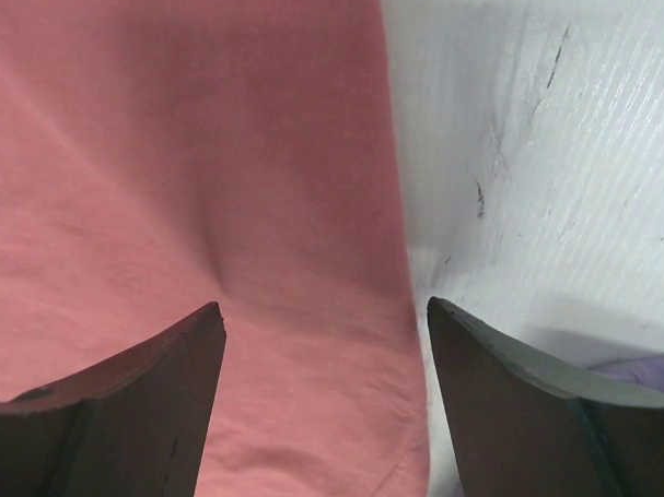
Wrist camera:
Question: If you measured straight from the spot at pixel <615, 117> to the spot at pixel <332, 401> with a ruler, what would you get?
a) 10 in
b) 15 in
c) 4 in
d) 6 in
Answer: d) 6 in

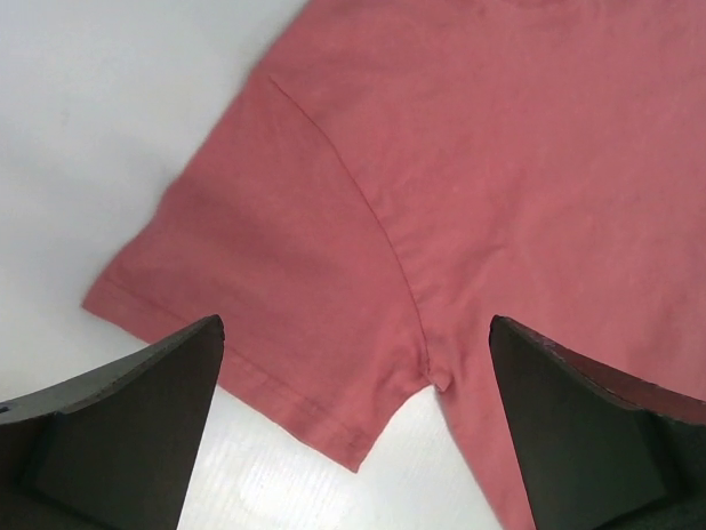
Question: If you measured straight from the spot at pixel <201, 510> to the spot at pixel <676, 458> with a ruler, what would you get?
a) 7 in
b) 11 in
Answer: b) 11 in

